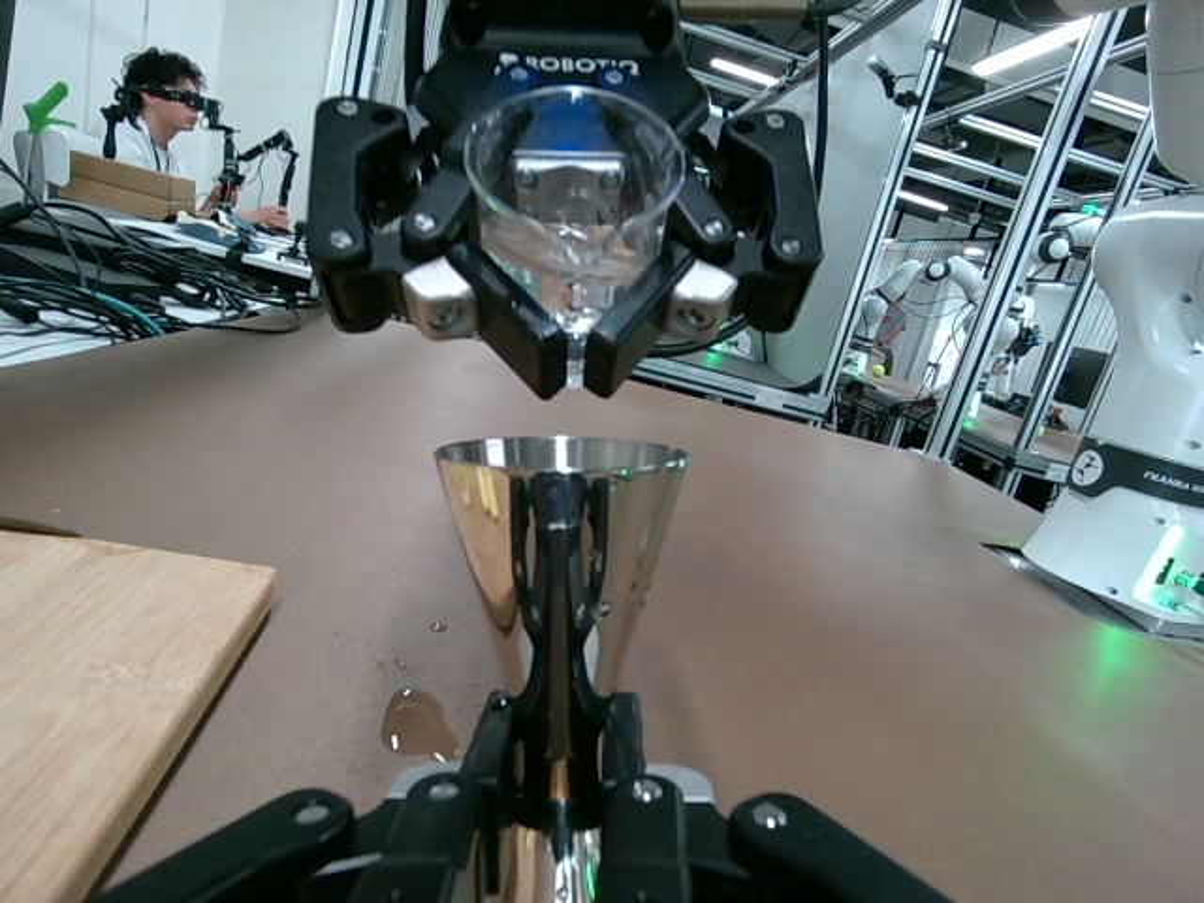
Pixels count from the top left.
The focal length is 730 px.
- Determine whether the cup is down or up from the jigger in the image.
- Up.
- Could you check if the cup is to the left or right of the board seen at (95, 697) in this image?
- Right.
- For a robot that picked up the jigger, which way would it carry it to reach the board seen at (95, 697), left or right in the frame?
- Left.
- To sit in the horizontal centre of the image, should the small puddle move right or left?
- Right.
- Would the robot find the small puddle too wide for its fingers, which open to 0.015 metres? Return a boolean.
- True
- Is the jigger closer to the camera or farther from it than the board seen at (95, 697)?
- Closer.
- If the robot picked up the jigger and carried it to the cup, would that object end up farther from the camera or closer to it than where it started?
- Farther.
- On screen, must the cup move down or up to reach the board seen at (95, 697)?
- Down.
